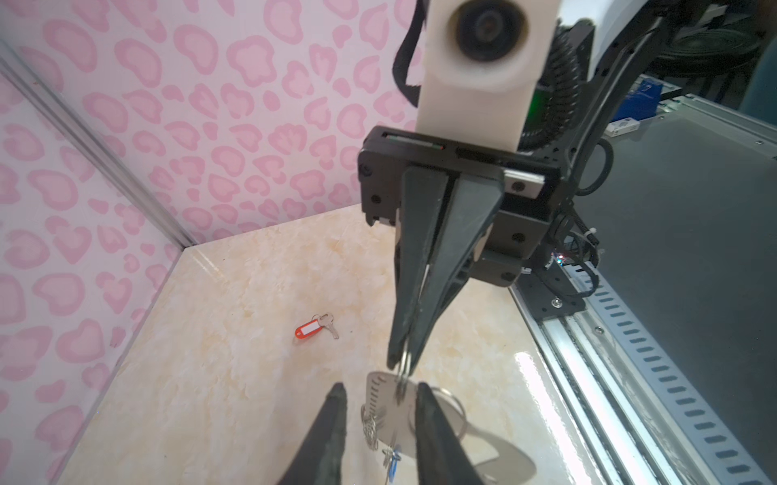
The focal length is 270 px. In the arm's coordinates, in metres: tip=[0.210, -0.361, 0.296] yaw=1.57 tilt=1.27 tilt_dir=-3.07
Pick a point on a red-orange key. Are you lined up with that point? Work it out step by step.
Red-orange key: at (313, 330)
Going straight down, the gripper lands: below the picture
Offset right in the picture ≈ -0.173 m
Offset up in the picture ≈ 0.199 m
Picture right, in the arm's axes = (cos(yaw), sin(yaw)) = (cos(1.57), sin(1.57)) = (0.001, 1.000)
Picture up, in the arm's axes = (-sin(yaw), cos(yaw)) = (-1.000, 0.001)
Move = offset right * picture right + offset up * picture up = -0.173 * (0.001, 1.000) + 0.199 * (-1.000, 0.001) = (-0.199, -0.173) m
Goal = tip + move = (0.210, -0.361) + (-0.199, -0.173) = (0.011, -0.534) m
Distance to move = sqrt((-0.199)^2 + (-0.173)^2) = 0.264 m
Lined up (within 0.02 m)? 0.264 >= 0.02, so no
